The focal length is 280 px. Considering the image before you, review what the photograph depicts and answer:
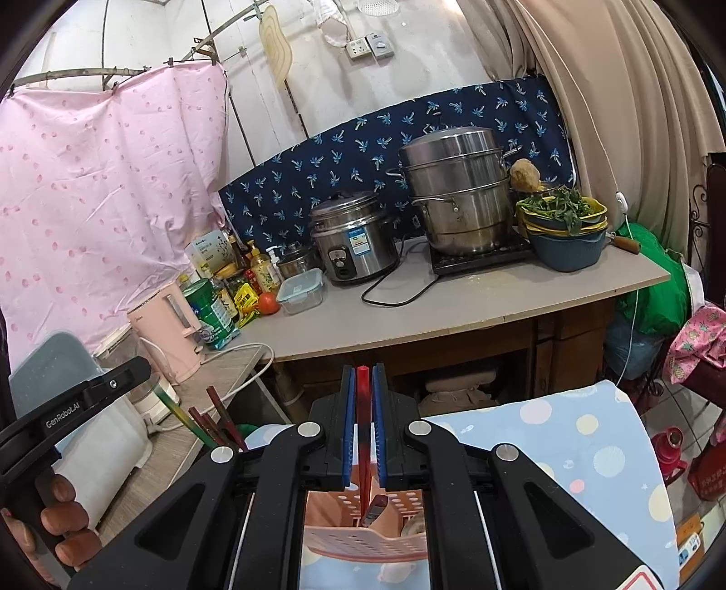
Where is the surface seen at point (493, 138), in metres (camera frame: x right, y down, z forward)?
(0.322, -0.416, 0.560)

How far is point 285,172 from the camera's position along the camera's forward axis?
3.293ft

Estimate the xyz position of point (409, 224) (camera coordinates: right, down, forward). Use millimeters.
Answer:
(174, -312, 1050)

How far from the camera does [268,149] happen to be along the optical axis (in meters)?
1.055

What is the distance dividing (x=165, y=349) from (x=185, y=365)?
0.242 ft

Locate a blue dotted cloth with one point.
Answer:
(590, 454)

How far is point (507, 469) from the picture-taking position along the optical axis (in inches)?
2.18

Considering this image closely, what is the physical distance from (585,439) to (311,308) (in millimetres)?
757

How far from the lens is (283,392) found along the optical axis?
816mm

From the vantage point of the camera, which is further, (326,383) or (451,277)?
(326,383)

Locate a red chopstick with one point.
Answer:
(363, 427)

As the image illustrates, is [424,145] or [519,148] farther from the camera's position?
[519,148]

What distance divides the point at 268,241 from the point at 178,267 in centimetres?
43.6

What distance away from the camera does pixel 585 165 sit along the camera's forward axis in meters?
0.647

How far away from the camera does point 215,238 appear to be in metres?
1.086

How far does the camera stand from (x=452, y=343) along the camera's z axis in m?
0.667

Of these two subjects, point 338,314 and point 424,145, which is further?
point 338,314

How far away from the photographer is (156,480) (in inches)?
12.85

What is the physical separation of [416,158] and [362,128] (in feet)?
1.288
